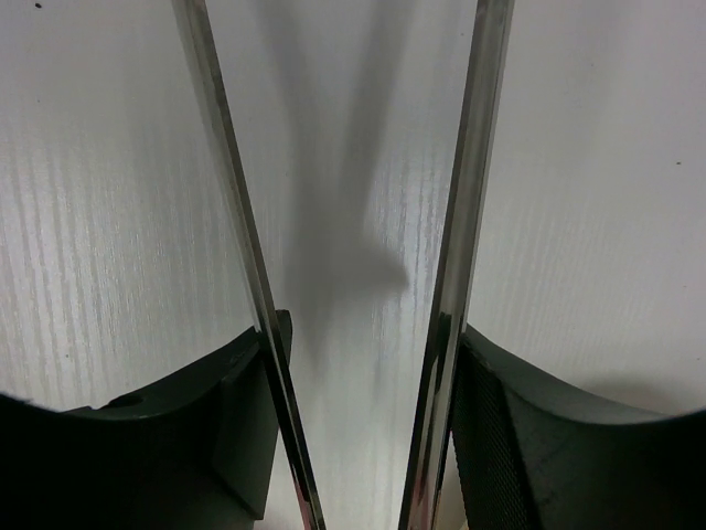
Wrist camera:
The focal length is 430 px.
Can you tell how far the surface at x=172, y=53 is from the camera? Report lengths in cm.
12.4 cm
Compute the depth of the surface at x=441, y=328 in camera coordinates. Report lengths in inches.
6.7 in
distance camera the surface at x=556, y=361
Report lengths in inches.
7.3 in
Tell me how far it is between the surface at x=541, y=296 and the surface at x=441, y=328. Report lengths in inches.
1.7 in
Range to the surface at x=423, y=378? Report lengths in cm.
17.5 cm
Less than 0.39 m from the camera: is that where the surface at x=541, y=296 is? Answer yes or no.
yes
